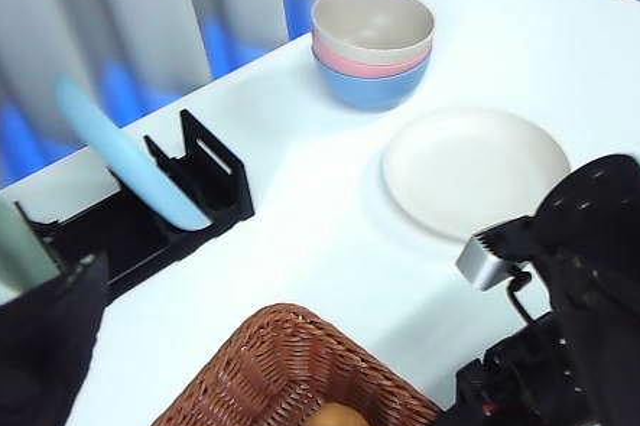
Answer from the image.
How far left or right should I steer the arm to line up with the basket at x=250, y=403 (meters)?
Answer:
0.063 left
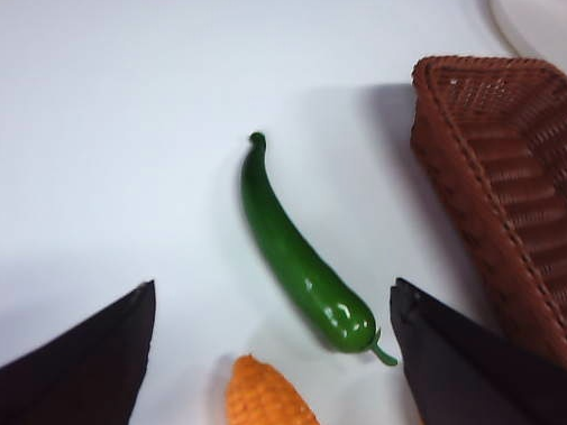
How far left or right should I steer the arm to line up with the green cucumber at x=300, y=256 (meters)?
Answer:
0.015 right
